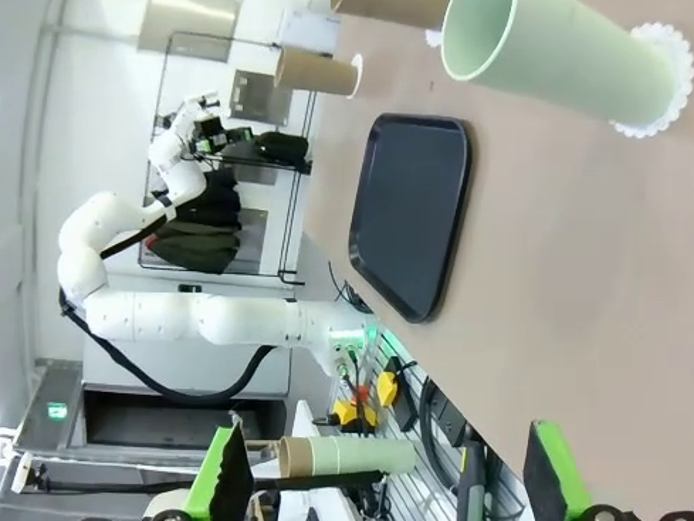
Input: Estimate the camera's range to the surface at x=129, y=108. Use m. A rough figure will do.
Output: About 4.2 m.
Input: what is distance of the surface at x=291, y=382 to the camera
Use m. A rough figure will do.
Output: About 4.9 m.
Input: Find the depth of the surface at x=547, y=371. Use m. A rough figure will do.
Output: About 0.4 m.
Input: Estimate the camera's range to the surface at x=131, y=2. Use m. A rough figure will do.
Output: About 3.9 m.
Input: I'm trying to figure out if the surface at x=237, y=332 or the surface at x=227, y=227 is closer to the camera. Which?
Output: The surface at x=237, y=332.
